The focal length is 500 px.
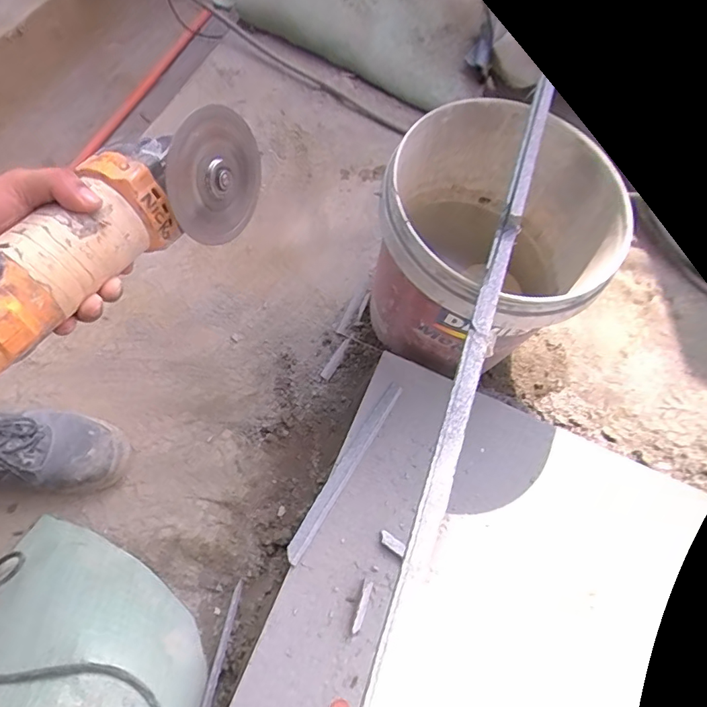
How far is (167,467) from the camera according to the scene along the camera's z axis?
28.26 inches

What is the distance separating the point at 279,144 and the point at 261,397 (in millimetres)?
478

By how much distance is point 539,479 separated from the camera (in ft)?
2.160

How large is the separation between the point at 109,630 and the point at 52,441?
0.250 meters

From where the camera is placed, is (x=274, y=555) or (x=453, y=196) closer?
(x=274, y=555)

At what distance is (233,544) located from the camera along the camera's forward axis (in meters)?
0.683

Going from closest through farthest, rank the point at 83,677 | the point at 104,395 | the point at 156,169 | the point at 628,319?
the point at 156,169, the point at 83,677, the point at 104,395, the point at 628,319

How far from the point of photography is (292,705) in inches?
21.05

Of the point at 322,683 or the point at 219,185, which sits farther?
the point at 322,683

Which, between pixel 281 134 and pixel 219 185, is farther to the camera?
pixel 281 134

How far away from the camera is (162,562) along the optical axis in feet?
2.168

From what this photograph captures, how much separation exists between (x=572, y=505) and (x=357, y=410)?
1.019ft

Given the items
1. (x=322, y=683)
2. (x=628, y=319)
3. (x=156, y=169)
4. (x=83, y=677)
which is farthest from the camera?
(x=628, y=319)

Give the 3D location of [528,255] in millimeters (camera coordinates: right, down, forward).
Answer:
(303, -169, 858)

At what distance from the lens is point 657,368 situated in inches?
34.32

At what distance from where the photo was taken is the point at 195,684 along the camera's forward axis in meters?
0.564

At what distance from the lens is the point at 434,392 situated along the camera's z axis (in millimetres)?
691

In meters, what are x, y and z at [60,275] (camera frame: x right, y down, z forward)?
(-0.191, -0.051, 0.323)

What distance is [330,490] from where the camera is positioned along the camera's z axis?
62.0cm

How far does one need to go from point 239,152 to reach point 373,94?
70.4 cm

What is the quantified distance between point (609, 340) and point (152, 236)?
798mm

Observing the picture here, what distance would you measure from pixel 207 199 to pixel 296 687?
51.2 centimetres

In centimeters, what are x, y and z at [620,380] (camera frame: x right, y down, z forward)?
(46.3, 4.7, 85.8)
